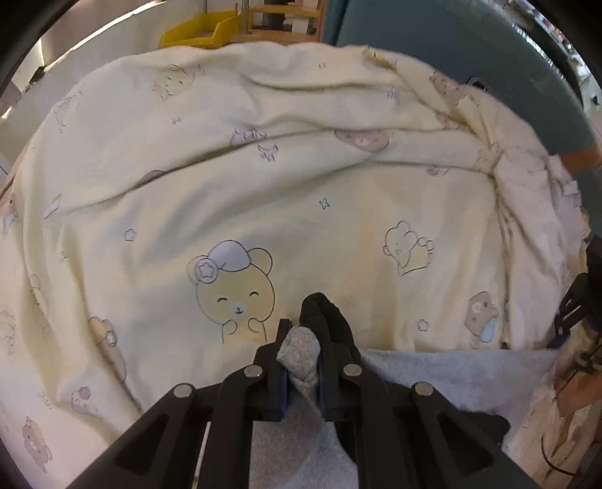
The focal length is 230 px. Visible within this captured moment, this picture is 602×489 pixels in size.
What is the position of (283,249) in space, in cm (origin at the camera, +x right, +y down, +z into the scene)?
(-1.0, -0.6, 13.0)

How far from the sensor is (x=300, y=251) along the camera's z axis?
0.132 m

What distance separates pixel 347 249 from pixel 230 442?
11.9 cm

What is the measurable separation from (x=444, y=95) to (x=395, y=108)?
0.083 metres

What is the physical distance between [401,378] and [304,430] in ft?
0.201

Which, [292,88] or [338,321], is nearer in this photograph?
[338,321]

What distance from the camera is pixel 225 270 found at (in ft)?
0.397

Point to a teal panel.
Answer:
(452,49)

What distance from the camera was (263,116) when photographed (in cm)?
14.7

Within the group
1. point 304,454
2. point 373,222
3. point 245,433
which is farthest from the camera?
point 373,222

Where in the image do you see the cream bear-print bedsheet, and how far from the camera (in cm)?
(264,170), 13.1 cm

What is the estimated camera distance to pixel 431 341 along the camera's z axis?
0.129 meters

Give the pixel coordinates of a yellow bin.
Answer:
(199, 32)

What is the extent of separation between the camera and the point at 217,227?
126 mm

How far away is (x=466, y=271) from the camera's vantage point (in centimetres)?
14.4

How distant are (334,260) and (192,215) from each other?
8.7 cm

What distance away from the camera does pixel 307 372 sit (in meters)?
0.087

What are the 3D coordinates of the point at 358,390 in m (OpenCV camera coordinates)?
(0.020, 0.045, 0.071)

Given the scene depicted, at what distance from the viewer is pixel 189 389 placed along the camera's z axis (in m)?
0.070

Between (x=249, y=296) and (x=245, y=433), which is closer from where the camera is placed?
(x=245, y=433)
